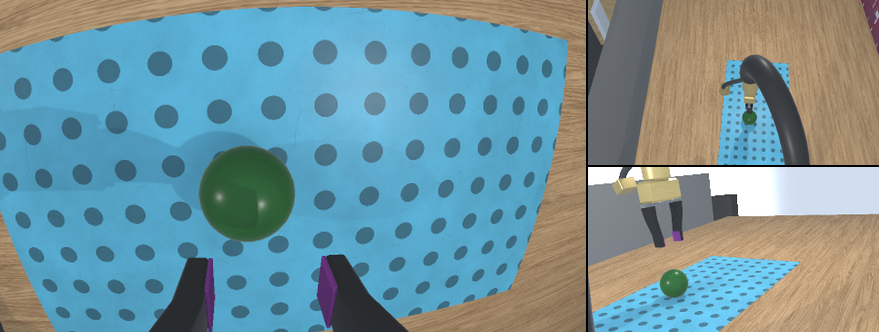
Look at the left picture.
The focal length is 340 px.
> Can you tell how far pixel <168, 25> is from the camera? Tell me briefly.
Approximately 7.2in.
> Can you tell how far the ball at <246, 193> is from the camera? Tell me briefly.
Approximately 6.8in.
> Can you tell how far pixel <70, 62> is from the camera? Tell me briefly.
Approximately 7.0in.
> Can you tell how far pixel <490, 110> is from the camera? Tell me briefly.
Approximately 9.4in.
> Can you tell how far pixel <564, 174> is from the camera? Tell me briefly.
Approximately 11.1in.
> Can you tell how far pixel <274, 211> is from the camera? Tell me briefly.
Approximately 7.1in.
